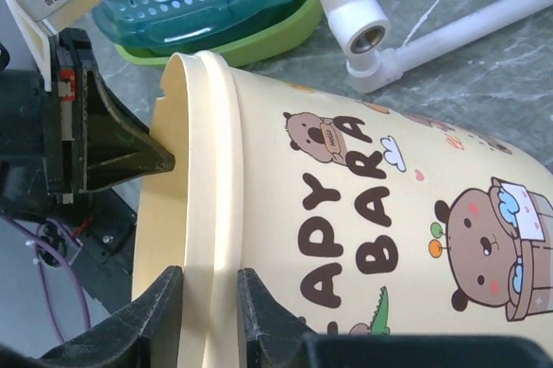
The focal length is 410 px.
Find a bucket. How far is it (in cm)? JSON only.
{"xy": [402, 225], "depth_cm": 17.1}
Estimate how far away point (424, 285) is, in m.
0.17
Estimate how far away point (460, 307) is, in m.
0.18
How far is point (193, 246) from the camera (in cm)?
14.0
